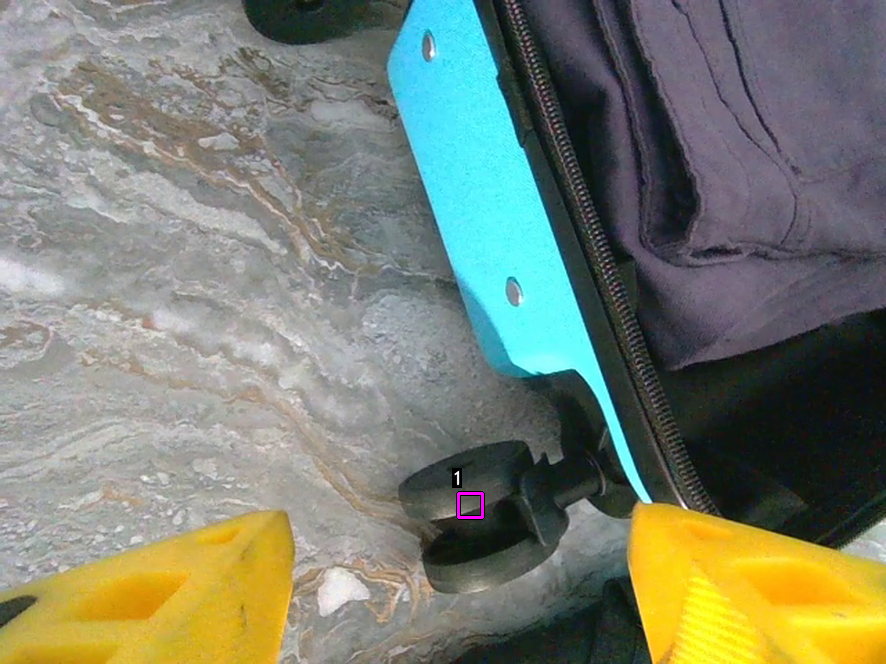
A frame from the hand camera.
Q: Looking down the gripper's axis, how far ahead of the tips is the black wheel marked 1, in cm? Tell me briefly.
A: Roughly 8.2 cm.
